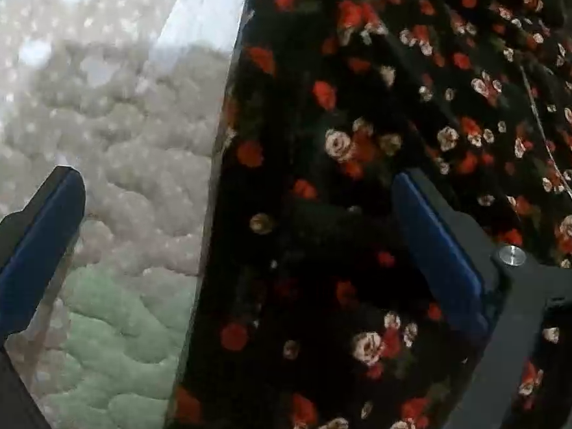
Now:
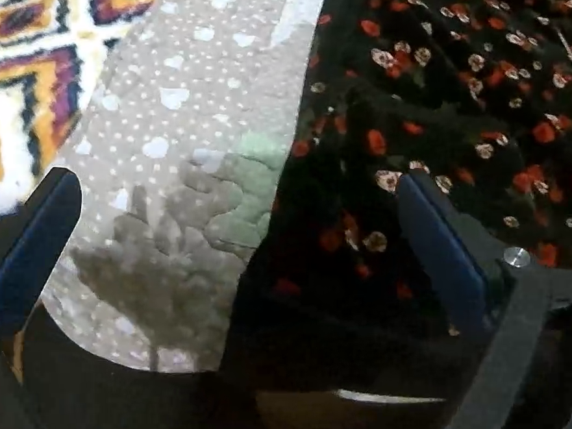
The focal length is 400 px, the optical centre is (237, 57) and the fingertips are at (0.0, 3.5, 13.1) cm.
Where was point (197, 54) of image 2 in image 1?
[19, 94]
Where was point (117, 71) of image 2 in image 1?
out of view
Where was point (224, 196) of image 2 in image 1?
[55, 373]
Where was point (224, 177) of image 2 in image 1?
[52, 346]
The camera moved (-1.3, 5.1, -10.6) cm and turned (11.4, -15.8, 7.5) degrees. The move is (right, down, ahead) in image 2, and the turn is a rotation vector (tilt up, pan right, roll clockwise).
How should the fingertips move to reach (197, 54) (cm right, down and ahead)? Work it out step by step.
In image 1: (19, 94)
Lens distortion: large, but it has little effect on this depth
Corrected for the turn = (19, 94) rotated by (-11.4, 15.8, -7.5) degrees = (151, 189)
Shift in y = 189 - 54 = 135 px
Pixels from centre = 189 - 57 = 132 px
Depth = (focal length × move down - pixels from centre × move ahead) / shift = (400 × 5.1 - 132 × (-10.6)) / 135 = (2040 - (-1399.2)) / 135 = 3439.2 / 135 = 25.5 cm
Right of the camera = (x - centre x) × depth / focal length = (197 - 237) × 25.5 / 400 = -2.5 cm
Down from the camera = (y - centre y) × depth / focal length = (54 - 57) × 25.5 / 400 = -0.2 cm
From the fingertips = (right, down, depth) - fingertips = (-2.5, -0.2, 25.5) - (0.0, 3.5, 13.1) = (-2.5, -3.7, 12.4) cm
Between the fingers? no
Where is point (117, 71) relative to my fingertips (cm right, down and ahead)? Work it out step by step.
In image 1: out of view, so can't triangulate
Estimated depth ≈ 23.1 cm
Right of the camera ≈ -7.2 cm
Down from the camera ≈ 0.8 cm
From the fingertips = (right, down, depth) - fingertips = (-7.2, 0.8, 23.1) - (0.0, 3.5, 13.1) = (-7.2, -2.7, 10.0) cm
Between the fingers? no
